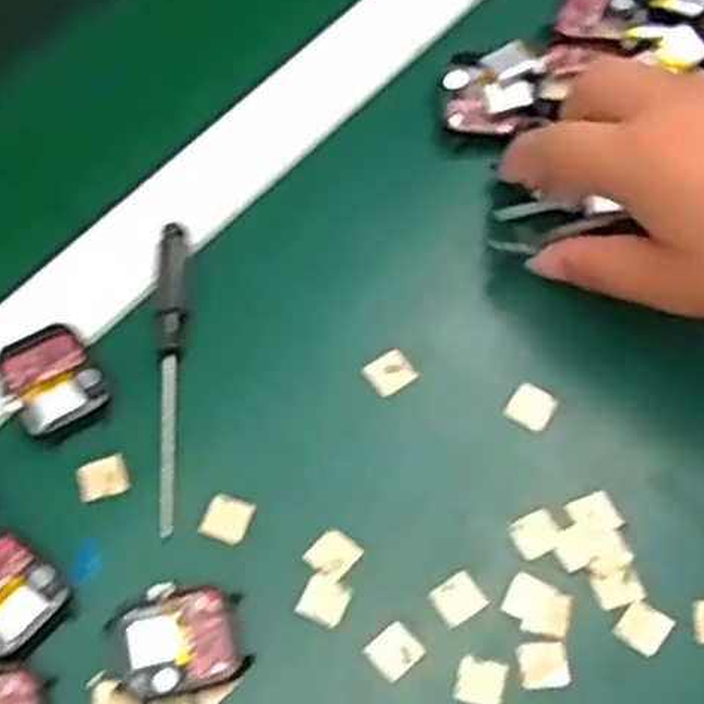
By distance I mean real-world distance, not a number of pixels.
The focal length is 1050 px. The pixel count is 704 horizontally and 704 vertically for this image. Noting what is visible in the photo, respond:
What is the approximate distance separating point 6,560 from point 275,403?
11.8cm

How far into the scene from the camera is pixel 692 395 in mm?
429

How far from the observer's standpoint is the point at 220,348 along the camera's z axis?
16.56 inches

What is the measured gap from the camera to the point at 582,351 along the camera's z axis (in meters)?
0.438

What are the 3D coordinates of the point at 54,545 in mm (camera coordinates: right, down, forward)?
(-111, 72, 385)

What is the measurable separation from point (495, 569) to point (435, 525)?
0.089 feet

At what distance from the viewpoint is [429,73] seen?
0.489 meters

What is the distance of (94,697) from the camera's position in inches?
14.12

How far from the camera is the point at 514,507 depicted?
15.65 inches

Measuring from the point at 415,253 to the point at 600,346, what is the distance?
8.6cm

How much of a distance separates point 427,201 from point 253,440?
5.34 inches

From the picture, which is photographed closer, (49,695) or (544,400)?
(49,695)

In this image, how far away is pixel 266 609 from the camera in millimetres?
374

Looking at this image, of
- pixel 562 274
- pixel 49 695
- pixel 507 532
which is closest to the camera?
pixel 49 695

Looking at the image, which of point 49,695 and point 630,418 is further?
point 630,418

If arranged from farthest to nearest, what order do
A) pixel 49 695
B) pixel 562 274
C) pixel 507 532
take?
pixel 562 274 → pixel 507 532 → pixel 49 695

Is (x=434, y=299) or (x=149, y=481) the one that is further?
(x=434, y=299)

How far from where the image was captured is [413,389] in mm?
422

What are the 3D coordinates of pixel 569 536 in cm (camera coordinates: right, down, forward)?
(8.0, 6.8, 39.2)

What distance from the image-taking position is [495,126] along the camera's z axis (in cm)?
47.4

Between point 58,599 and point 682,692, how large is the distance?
22.3cm

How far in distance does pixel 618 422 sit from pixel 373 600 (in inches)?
4.79

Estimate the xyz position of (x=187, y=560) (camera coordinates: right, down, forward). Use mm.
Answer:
(-61, 77, 385)
